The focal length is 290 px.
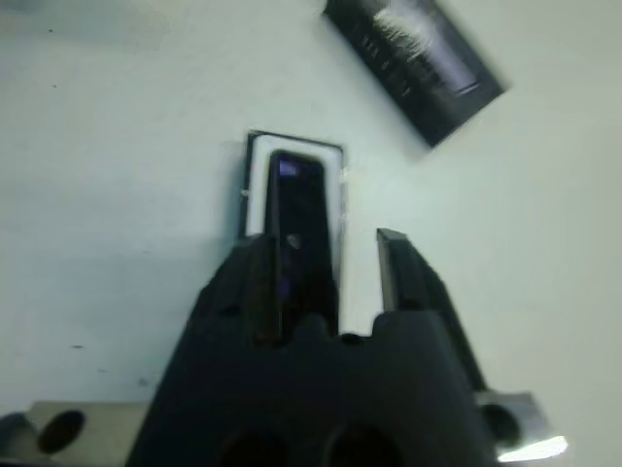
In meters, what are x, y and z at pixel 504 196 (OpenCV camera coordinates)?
(0.126, -0.037, 0.198)

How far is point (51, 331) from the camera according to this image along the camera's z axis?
11.9cm

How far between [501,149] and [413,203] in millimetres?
87

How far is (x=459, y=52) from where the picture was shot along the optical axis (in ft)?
0.568

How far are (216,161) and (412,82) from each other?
0.389ft

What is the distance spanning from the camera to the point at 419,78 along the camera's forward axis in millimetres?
162

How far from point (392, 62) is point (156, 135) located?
5.32 inches

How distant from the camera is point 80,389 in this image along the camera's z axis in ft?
0.388

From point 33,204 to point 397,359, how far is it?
0.163 metres

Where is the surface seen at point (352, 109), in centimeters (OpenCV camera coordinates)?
(1.9, -8.6, 17.7)

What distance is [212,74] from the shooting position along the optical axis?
157mm

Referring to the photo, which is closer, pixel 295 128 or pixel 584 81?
pixel 295 128

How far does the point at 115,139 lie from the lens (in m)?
0.139

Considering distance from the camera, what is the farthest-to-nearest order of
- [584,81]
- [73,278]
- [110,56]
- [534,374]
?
[584,81]
[534,374]
[110,56]
[73,278]

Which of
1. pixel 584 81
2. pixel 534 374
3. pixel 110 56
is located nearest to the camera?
pixel 110 56

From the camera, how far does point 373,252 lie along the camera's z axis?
0.165 m

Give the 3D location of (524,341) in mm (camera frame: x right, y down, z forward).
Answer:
(130, 58, 184)

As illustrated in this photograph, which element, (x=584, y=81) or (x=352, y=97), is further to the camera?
(x=584, y=81)

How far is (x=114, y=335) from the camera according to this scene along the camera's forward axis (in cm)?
12.5

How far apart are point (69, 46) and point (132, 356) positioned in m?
0.157

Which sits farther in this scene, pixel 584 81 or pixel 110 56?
pixel 584 81

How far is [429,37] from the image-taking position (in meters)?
0.169

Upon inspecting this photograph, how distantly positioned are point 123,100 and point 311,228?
0.376 feet
